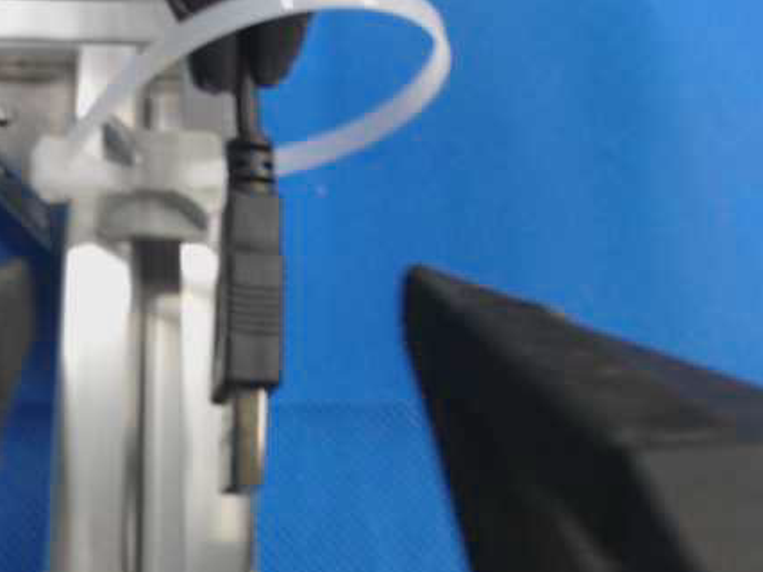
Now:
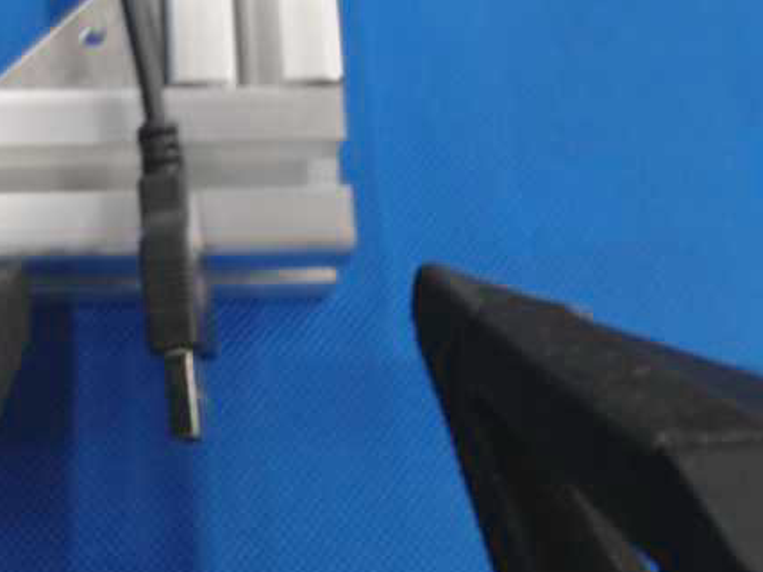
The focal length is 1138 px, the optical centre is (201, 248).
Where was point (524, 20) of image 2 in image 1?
out of view
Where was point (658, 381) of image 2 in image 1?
on the gripper
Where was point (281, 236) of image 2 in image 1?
out of view
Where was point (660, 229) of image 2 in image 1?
out of view
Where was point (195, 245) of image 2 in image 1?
moved
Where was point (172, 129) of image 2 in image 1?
moved
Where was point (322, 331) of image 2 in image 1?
out of view
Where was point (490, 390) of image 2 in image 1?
on the gripper
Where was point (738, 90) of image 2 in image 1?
out of view
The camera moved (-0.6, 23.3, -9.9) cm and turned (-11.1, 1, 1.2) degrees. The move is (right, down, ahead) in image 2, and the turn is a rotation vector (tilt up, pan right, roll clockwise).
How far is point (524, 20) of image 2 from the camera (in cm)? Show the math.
Match in image 1: out of view, so can't triangulate
Estimated depth ~ 23.3 cm
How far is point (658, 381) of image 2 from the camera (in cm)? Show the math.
Match in image 1: it moves with the camera, so can't triangulate
Estimated depth ~ 9.7 cm
